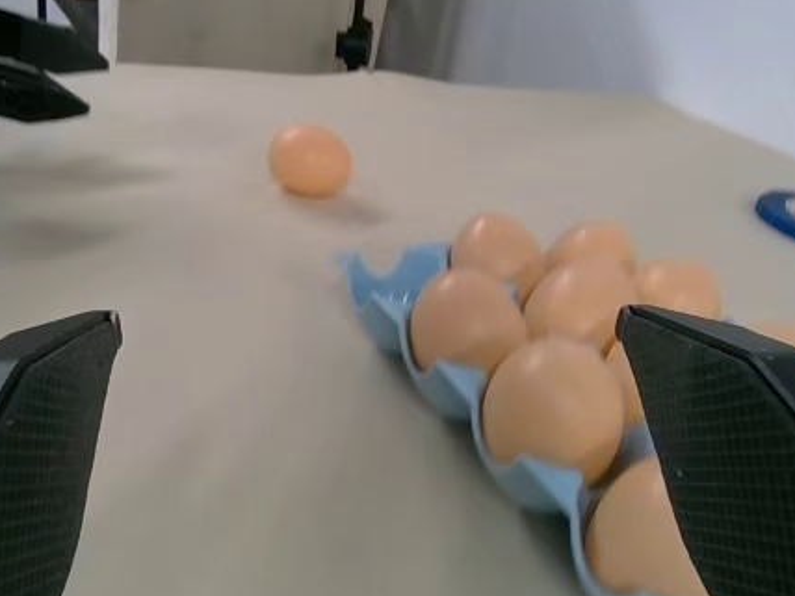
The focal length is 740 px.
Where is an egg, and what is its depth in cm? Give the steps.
Position in the image: (552, 400)
Opposite edges: (487, 389), (621, 421)
Apparent span = √((621 - 487)² + (421 - 389)²) = 138 px
True span ≈ 4.0 cm
Depth = focal length · true span / apparent span = 740 · 4.0 / 138 = 21.4 cm
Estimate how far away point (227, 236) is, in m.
0.38
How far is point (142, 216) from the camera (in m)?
0.39
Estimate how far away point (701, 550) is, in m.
0.08
